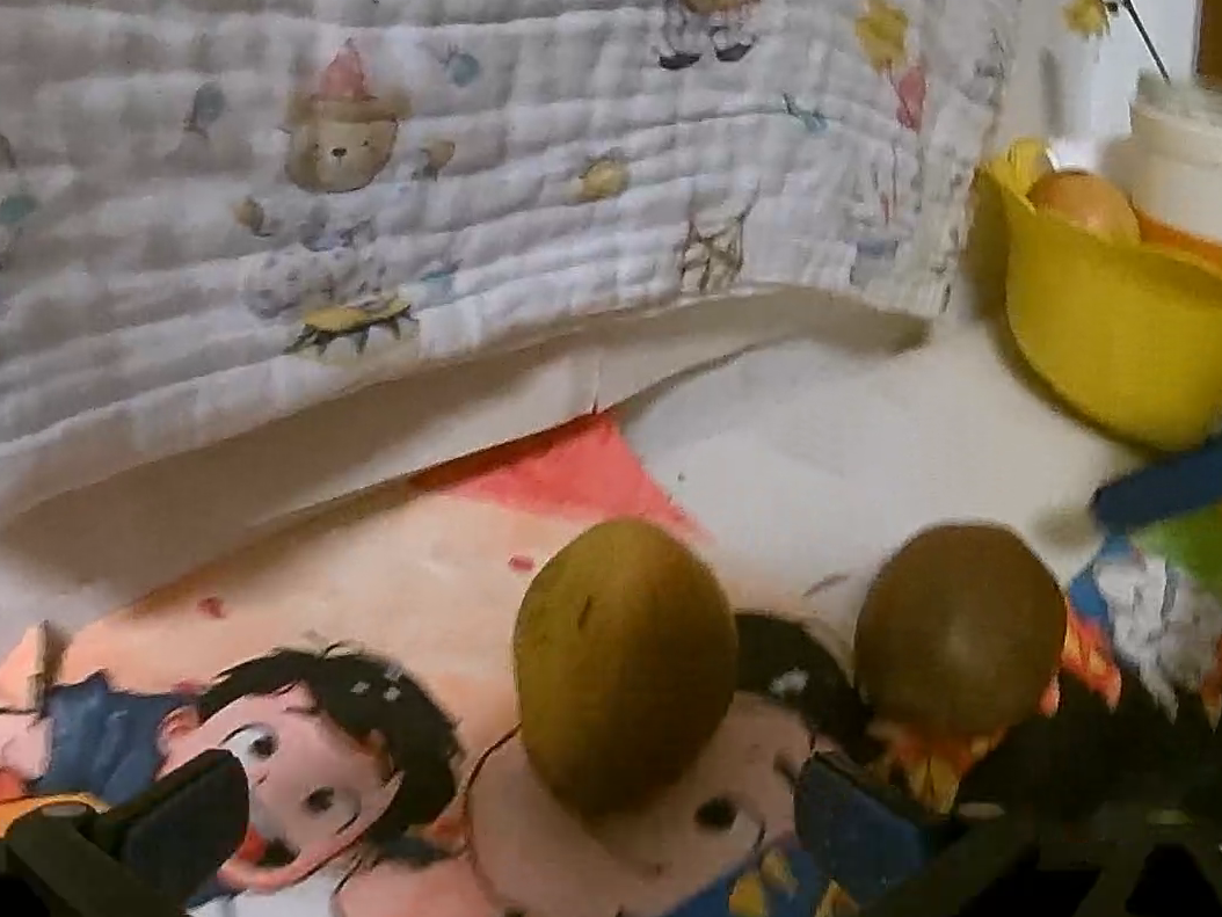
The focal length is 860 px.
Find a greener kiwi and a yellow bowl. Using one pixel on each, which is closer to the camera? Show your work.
Greener kiwi: pixel (625, 663), depth ≈ 18.0 cm
Yellow bowl: pixel (1129, 339), depth ≈ 27.2 cm
Compare the depths: 18.0 < 27.2
Answer: greener kiwi
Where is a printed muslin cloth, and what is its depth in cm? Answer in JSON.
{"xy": [399, 95], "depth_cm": 17.6}
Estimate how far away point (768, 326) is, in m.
0.319
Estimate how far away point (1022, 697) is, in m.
0.191
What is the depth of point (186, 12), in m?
0.134
